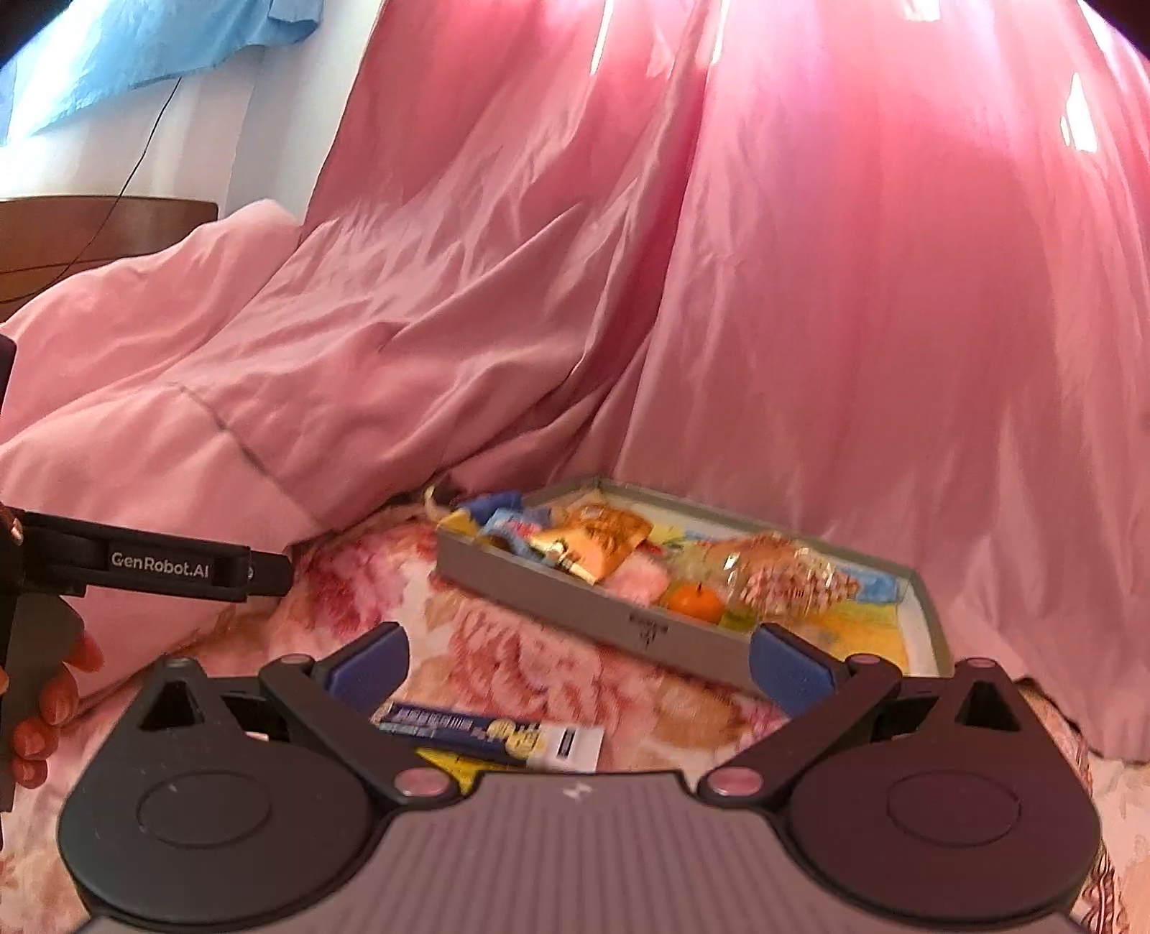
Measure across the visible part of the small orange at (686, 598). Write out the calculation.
Real span ≈ 3.9 cm
Endpoints: (666, 591), (724, 611)
Apparent span = √((724 - 666)² + (611 - 591)²) = 61 px
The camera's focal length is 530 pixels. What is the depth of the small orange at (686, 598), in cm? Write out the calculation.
Distance = focal length × real span / apparent span = 530 × 3.9 / 61 = 33.9 cm
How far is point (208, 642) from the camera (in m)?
0.33
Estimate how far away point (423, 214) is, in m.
0.64
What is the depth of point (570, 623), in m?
0.32
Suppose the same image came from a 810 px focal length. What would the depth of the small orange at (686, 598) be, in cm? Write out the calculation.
Distance = focal length × real span / apparent span = 810 × 3.9 / 61 = 51.8 cm
